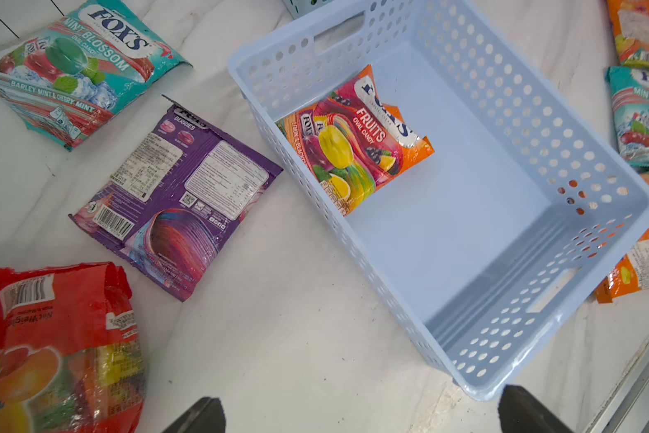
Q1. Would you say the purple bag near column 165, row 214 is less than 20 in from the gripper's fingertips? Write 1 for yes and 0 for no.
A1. 1

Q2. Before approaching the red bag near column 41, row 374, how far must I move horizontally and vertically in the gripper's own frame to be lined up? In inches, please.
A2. Move the gripper 8.3 in left and 2.8 in down.

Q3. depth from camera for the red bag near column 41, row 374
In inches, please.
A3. Roughly 7.6 in from the viewpoint.

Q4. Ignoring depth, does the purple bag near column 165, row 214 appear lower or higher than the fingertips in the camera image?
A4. In the camera image, the purple bag near column 165, row 214 appears higher than the fingertips.

